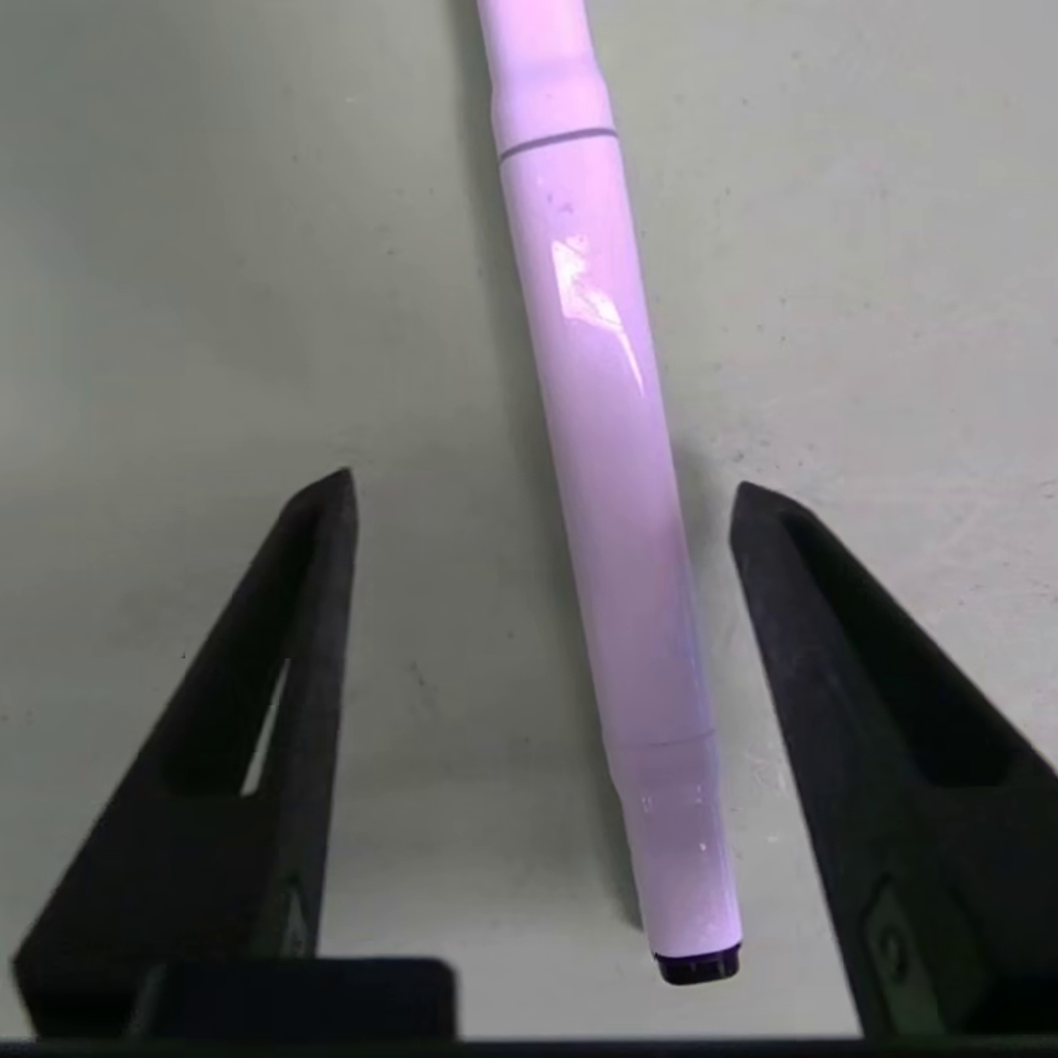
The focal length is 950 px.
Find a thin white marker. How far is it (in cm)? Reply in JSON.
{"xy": [623, 485], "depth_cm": 12.7}
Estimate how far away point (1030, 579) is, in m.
0.14
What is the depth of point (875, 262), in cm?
13.6
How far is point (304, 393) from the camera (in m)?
0.14
